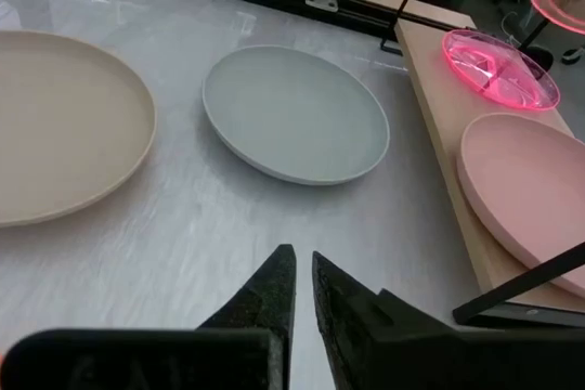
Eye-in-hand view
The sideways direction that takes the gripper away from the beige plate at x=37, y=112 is right.
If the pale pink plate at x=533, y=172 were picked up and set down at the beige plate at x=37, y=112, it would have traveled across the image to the left.
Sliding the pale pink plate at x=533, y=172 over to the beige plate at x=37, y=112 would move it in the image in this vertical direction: up.
